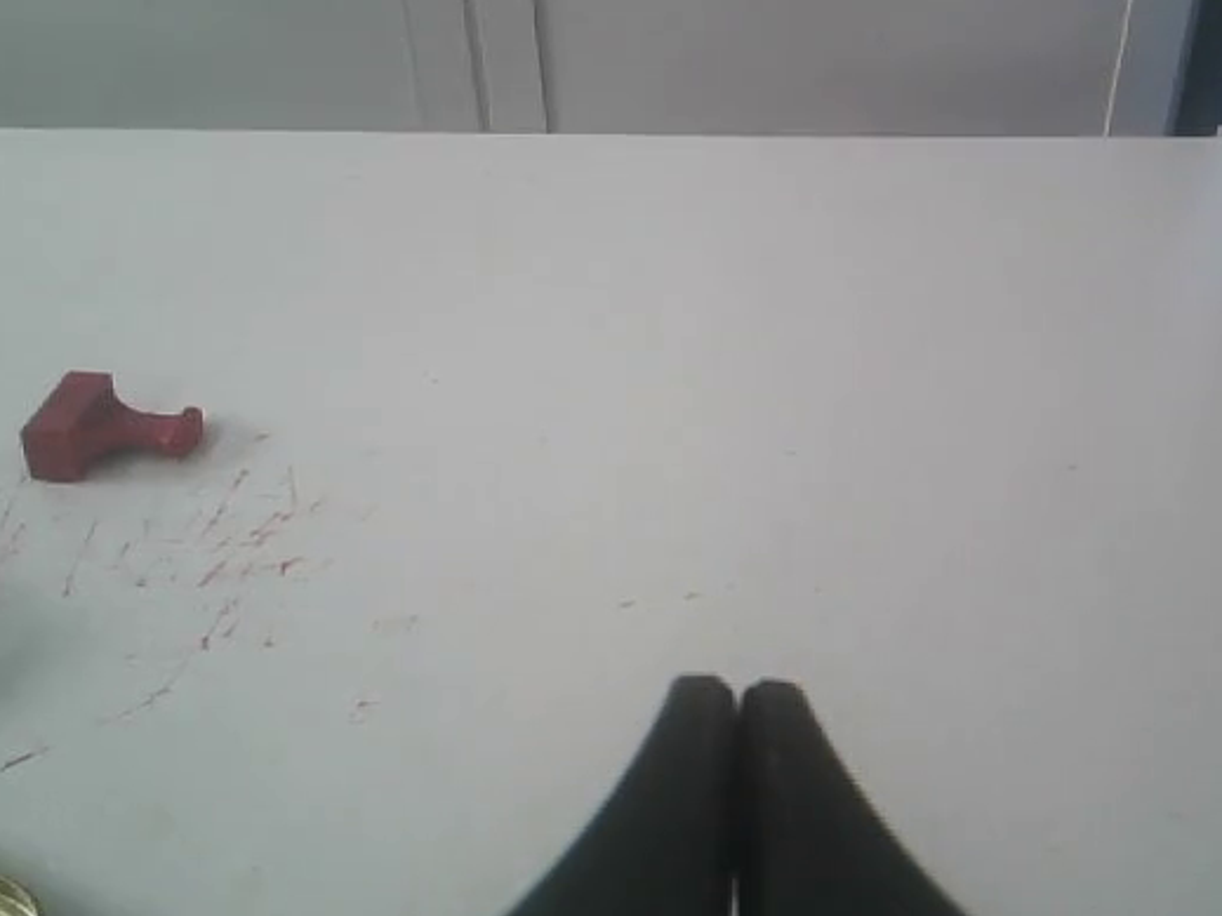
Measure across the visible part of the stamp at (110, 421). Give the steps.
Physical size ≈ 3.3 cm
Endpoints: (99, 372), (118, 457)
Size in pixels = √((118 - 99)² + (457 - 372)²) = 87 px
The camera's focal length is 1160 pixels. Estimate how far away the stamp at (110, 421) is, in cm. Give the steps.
Depth = focal length · physical size / size in pixels = 1160 · 3.3 / 87 = 44.0 cm
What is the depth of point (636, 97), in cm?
85.9
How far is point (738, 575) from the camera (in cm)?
37.9
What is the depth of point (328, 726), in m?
0.33
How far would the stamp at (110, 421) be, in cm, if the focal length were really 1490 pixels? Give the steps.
Depth = focal length · physical size / size in pixels = 1490 · 3.3 / 87 = 56.5 cm
